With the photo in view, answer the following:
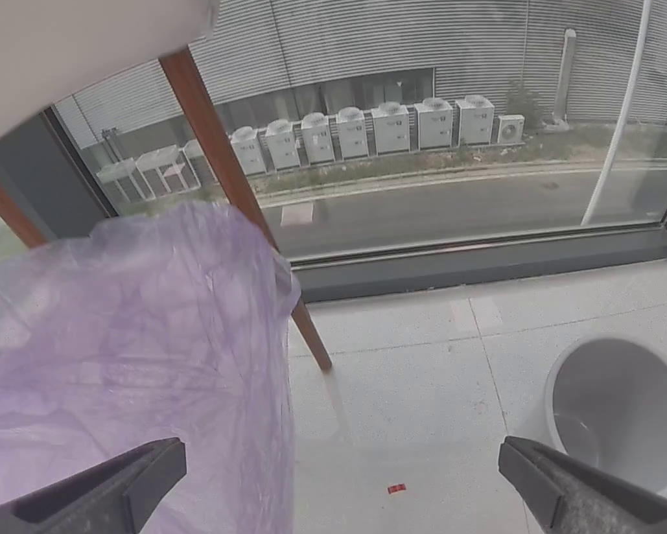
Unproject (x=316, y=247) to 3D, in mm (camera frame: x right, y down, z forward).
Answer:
(-39, -46, 780)

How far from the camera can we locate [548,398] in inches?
13.42

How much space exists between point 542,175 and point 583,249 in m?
0.24

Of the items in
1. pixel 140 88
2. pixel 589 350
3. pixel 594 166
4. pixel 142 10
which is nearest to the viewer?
pixel 142 10

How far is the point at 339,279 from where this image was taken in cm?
76.6

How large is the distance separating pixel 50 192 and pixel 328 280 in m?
0.61

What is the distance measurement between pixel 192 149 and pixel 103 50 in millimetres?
448

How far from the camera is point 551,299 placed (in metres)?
0.69

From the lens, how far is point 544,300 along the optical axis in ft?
2.28

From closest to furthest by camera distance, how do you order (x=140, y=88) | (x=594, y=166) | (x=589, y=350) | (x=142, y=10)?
(x=142, y=10) → (x=589, y=350) → (x=140, y=88) → (x=594, y=166)

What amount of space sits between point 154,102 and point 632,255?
44.41 inches

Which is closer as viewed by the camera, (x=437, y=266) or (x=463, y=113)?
(x=463, y=113)

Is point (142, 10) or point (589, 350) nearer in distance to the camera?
point (142, 10)

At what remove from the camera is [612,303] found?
65.1 cm

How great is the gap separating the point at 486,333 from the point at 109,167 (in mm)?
864

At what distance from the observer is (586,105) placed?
20.39 inches

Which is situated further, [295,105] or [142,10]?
[295,105]

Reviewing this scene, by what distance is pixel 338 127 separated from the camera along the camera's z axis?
575 mm

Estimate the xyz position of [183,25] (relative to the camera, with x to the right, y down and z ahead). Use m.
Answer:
(-0.087, -0.142, 0.163)

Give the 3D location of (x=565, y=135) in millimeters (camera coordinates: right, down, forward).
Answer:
(459, -265, 567)

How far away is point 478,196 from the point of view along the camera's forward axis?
68.1 cm

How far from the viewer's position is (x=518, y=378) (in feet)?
1.93

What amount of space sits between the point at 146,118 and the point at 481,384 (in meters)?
0.81
